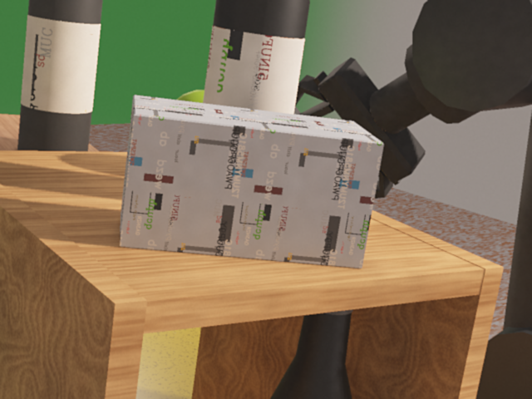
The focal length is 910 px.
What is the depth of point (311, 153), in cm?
48.4
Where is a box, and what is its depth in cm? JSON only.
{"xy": [248, 184], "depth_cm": 48.4}
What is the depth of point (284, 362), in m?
0.710
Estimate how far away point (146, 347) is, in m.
1.024
